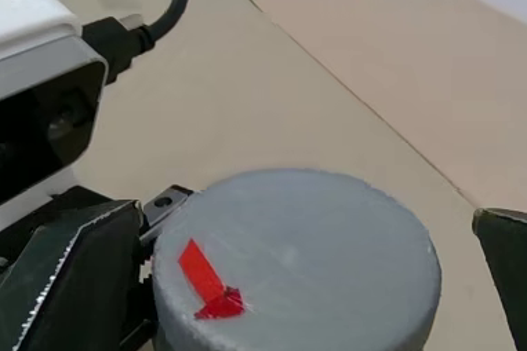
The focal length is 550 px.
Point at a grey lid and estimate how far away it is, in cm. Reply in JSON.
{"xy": [329, 263], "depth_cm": 8.7}
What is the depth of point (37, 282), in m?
0.066
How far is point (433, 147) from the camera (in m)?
0.435
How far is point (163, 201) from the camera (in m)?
0.174
